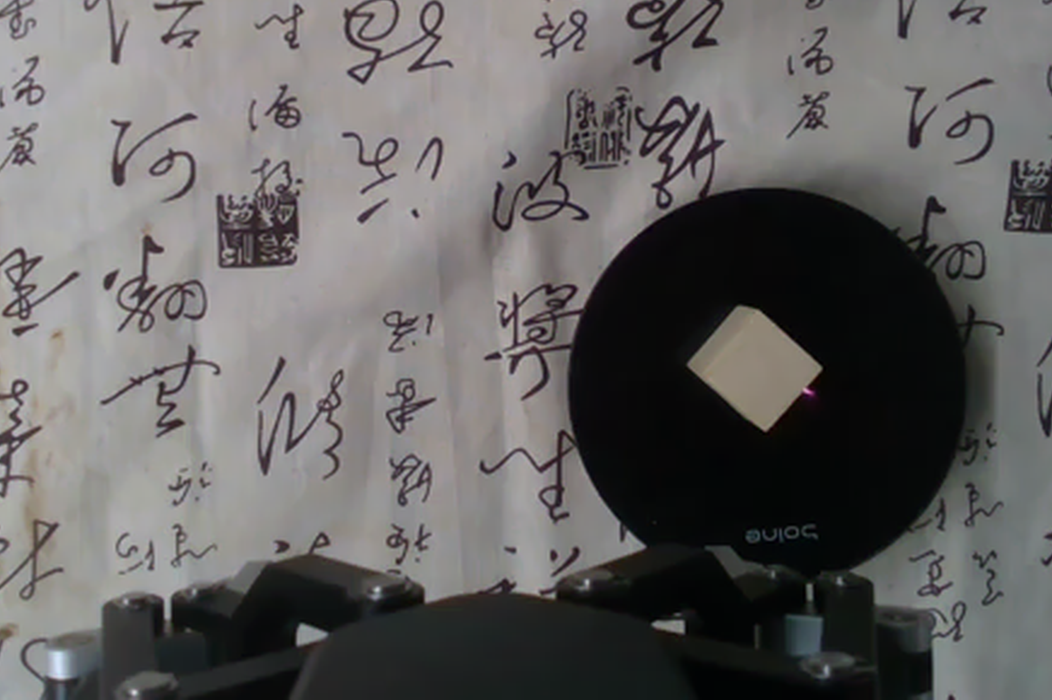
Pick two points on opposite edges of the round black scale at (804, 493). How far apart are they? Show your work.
Actual size ≈ 14.9 cm
Edges: (576, 338), (964, 413)
Size in the image = √((964 − 576)² + (413 − 338)²) = 395 px
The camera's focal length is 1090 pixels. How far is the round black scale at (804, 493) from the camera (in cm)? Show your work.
Depth = focal length × actual size / size in the image = 1090 × 14.9 / 395 = 41.1 cm
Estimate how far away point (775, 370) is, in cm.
37.6
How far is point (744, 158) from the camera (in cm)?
42.1
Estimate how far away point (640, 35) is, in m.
0.415
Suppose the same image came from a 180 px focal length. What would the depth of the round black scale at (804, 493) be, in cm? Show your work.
Depth = focal length × actual size / size in the image = 180 × 14.9 / 395 = 6.8 cm
